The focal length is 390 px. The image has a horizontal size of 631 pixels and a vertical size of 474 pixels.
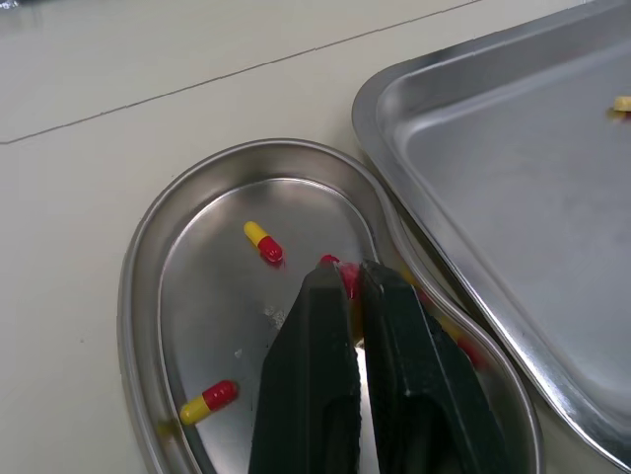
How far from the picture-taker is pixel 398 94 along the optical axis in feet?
0.638

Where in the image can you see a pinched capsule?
(350, 279)

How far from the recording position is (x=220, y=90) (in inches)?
8.76

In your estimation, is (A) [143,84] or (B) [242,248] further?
(A) [143,84]

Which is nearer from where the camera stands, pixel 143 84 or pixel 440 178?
pixel 440 178

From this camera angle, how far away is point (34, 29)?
25.9 centimetres

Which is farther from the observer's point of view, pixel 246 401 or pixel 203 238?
pixel 203 238

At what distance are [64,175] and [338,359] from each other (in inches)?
7.41

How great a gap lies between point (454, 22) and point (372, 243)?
0.189 metres

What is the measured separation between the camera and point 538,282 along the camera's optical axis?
0.162 metres

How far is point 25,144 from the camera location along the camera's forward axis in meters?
0.202

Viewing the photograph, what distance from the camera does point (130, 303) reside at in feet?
0.448

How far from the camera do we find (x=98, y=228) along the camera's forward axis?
17.3cm

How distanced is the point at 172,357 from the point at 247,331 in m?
0.029

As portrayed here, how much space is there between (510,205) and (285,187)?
0.106 meters

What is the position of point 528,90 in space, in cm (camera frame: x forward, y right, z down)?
(22.9, 12.5, -8.6)

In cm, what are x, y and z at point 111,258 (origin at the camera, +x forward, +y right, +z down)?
(16.4, -8.8, 1.0)

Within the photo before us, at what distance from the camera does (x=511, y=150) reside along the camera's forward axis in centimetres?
20.3
